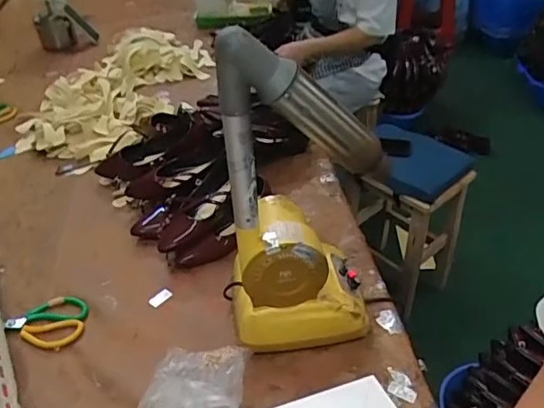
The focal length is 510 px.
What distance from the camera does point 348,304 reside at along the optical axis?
0.821 m

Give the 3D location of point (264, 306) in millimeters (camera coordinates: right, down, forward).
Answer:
(-11, 157, 788)

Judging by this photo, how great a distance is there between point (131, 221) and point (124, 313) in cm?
23.4

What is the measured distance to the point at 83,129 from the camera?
138.5 centimetres

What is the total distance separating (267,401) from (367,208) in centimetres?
109.4

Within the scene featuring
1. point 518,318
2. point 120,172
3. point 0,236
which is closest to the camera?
point 0,236

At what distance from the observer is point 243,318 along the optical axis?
0.821 metres

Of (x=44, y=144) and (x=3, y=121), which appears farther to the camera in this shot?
(x=3, y=121)

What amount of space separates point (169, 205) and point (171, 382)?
1.535ft

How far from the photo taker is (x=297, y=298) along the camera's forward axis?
0.789m

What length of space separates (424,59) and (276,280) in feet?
5.815

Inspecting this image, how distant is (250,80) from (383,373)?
0.481m

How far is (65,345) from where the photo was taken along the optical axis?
34.16 inches

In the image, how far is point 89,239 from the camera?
1.068 meters

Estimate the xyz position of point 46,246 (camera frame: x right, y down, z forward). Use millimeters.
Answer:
(-458, 86, 1045)

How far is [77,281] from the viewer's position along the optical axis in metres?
0.973

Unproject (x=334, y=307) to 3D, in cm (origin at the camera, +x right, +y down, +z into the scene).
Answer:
(9.9, 16.2, 80.9)

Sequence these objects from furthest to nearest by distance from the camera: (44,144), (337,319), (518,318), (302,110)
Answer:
1. (518,318)
2. (44,144)
3. (337,319)
4. (302,110)

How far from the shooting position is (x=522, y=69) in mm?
2519

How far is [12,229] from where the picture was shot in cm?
110.4

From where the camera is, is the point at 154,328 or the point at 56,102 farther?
the point at 56,102

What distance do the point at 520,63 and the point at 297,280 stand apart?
226.4 centimetres
